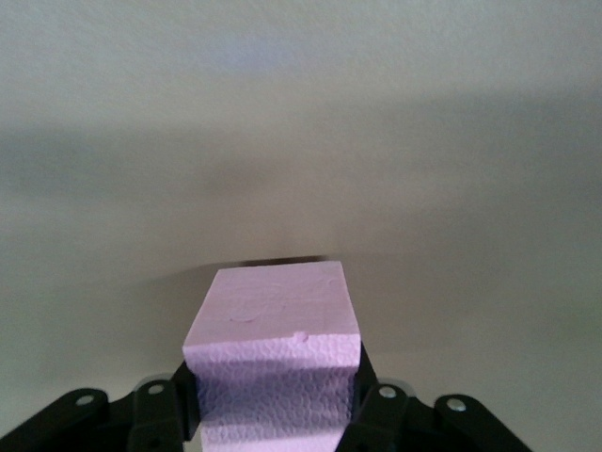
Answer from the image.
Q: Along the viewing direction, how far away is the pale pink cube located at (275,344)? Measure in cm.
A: 12 centimeters.
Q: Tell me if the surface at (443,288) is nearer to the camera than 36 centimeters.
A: Yes.
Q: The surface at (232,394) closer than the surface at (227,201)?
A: Yes.
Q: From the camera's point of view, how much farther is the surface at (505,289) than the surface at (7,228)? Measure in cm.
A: 3 centimeters.
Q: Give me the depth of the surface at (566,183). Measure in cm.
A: 18 centimeters.
